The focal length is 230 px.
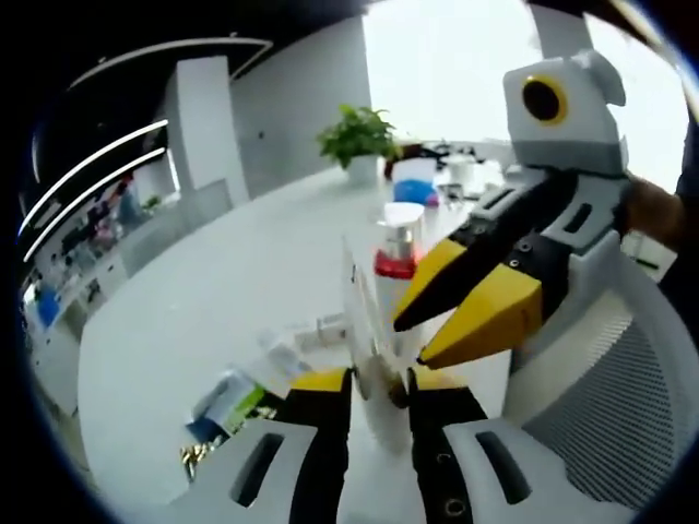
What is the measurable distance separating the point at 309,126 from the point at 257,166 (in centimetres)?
105.6

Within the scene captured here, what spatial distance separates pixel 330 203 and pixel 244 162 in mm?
2913

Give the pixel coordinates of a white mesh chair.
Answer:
(613,393)

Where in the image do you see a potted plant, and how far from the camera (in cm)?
(358, 137), 81.7 cm

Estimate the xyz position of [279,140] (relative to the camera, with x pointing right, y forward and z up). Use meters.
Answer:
(-1.175, 2.452, 1.632)

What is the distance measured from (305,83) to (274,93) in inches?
19.25

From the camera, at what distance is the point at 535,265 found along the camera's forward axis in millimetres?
66

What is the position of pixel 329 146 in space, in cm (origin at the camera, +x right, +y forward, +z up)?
(-18.1, 88.5, 52.2)

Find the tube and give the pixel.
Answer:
(357, 328)

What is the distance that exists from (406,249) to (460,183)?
0.797 metres

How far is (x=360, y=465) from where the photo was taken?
0.150 meters

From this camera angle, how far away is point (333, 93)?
192.7cm

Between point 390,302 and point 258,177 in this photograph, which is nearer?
point 390,302

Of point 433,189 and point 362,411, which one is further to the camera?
point 433,189

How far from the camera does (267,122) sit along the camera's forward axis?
2.344 meters

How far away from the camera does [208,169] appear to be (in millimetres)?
1909

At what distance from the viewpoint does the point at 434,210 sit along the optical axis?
61.1 centimetres

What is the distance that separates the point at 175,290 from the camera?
426 millimetres

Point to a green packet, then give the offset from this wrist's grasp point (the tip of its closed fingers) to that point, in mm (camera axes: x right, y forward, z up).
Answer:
(223, 404), offset (-174, 75, -111)

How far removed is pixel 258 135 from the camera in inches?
97.53

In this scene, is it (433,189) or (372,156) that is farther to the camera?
(372,156)
